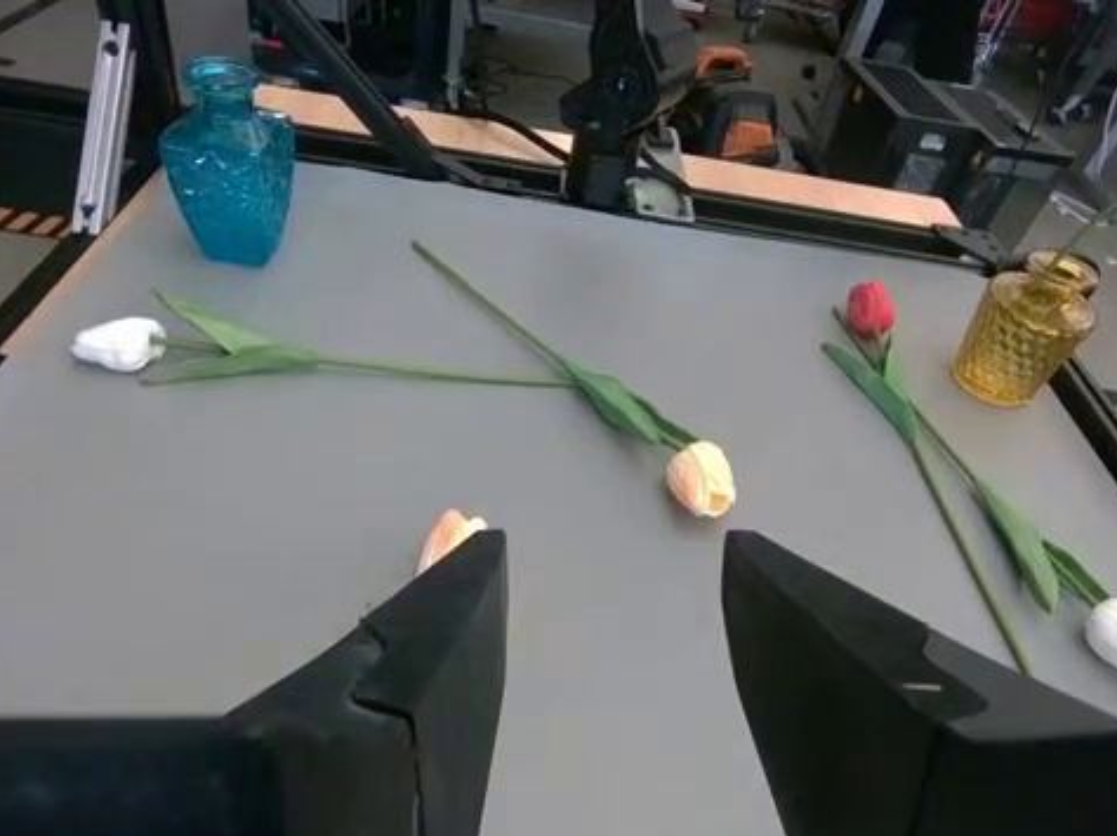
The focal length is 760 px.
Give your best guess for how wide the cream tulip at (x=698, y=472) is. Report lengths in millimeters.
36
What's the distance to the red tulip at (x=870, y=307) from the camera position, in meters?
0.580
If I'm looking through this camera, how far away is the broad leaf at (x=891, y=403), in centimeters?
52.3
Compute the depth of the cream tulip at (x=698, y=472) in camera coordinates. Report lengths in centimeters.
41.9
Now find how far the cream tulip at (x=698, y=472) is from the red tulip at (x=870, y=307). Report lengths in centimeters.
25.8
